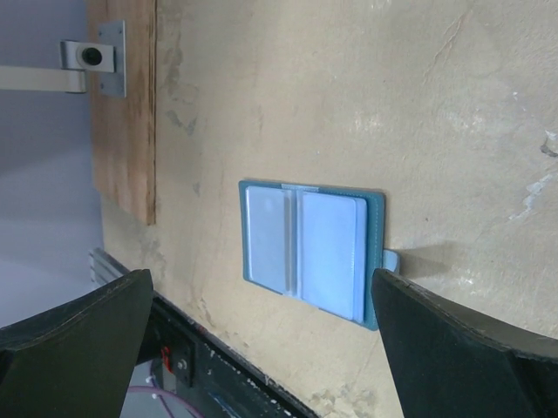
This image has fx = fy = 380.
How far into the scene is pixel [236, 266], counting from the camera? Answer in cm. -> 41.0
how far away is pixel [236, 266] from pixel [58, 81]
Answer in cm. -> 33.9
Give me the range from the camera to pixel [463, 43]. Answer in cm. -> 21.9
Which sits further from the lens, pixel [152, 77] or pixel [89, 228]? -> pixel [89, 228]
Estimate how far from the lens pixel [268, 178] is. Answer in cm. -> 35.2
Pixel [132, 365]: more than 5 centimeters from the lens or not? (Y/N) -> Y.
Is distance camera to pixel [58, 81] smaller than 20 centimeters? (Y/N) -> N.
